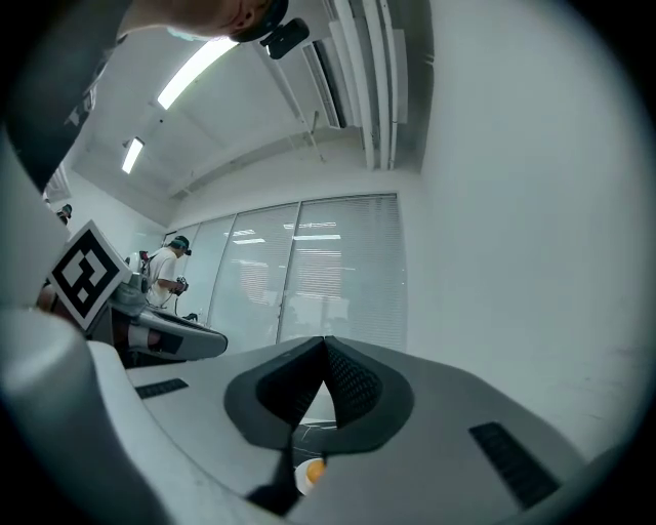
The depth of the point at (404, 136) is 5.0ft.
Between the point at (438, 225) and the point at (381, 242), the lens is nearest to the point at (438, 225).
Measured in 3D, the distance from the point at (438, 225) to the point at (199, 286) is 9.6ft.
distance from the point at (381, 242) to the point at (352, 326) is roughly 2.5ft
The camera is separated from the point at (355, 337) by 3.8ft.
Seen from the camera, the point at (293, 229) lies at a depth of 5.4ft.
Depth-wise, of the point at (352, 326) and the point at (199, 286), the nearer is the point at (352, 326).
